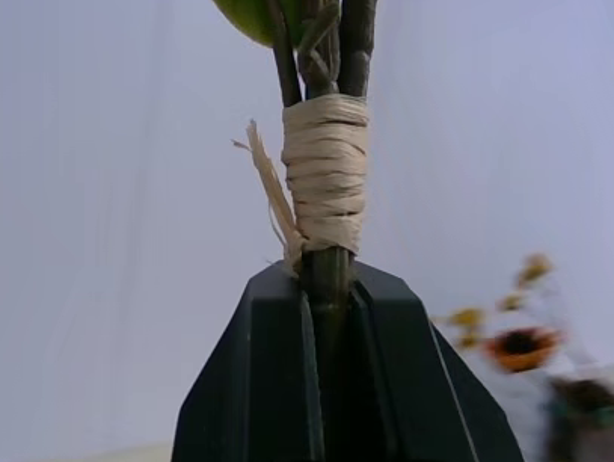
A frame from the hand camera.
farther from camera: the surface at (313, 354) or the surface at (136, 192)? the surface at (136, 192)
What's the depth to the surface at (242, 305)? roughly 79 mm
Estimate the camera's range to the surface at (468, 394). roughly 66 mm
Looking at this photo, what's the depth of the surface at (320, 92)? roughly 88 mm
what depth is the surface at (115, 236) at roughly 569 mm
Say whether the surface at (310, 233) is located less than 50 mm from the camera that shot this. nope
The surface at (136, 192) from the surface at (313, 354), distance? roughly 536 mm
